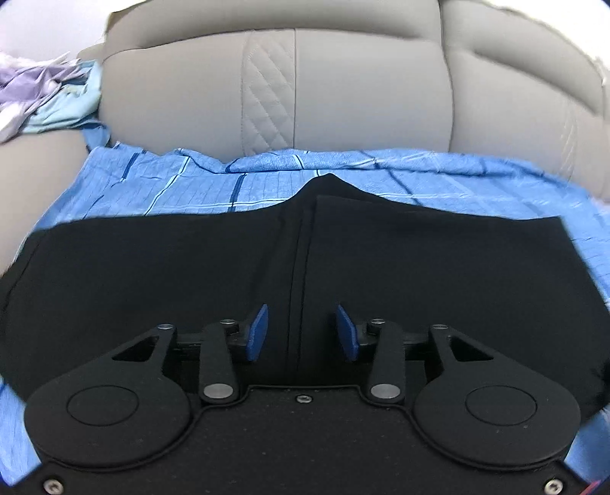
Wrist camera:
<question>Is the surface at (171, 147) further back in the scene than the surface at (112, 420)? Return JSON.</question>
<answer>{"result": true}</answer>
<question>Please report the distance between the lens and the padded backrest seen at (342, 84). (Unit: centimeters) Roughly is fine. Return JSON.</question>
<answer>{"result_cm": 41}</answer>
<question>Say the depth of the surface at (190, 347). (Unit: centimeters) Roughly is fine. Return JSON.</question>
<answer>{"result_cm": 9}</answer>
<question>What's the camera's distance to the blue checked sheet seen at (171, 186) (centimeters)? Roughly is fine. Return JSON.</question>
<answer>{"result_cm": 37}</answer>
